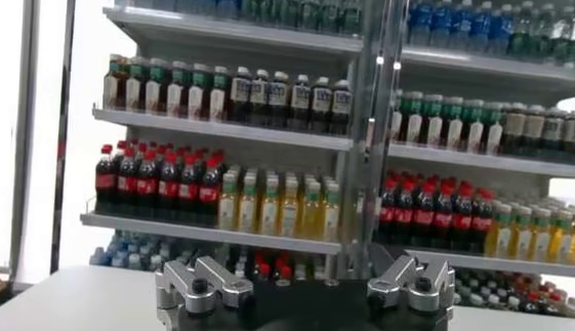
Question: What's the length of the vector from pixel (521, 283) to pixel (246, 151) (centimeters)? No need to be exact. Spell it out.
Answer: One hundred twenty-three centimetres

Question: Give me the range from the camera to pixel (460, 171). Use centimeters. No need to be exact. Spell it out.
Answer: One hundred fifty-three centimetres

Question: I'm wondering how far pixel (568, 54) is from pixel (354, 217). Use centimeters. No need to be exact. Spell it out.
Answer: One hundred three centimetres

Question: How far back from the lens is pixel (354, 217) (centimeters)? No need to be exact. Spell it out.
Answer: One hundred eleven centimetres

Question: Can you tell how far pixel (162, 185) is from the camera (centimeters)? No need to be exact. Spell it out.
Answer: One hundred fourteen centimetres

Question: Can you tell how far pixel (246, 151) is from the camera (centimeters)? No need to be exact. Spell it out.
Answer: One hundred forty-seven centimetres

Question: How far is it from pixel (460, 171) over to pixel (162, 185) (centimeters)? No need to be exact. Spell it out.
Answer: One hundred twenty-seven centimetres

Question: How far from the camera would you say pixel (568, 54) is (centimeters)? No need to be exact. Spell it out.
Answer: One hundred twenty-eight centimetres

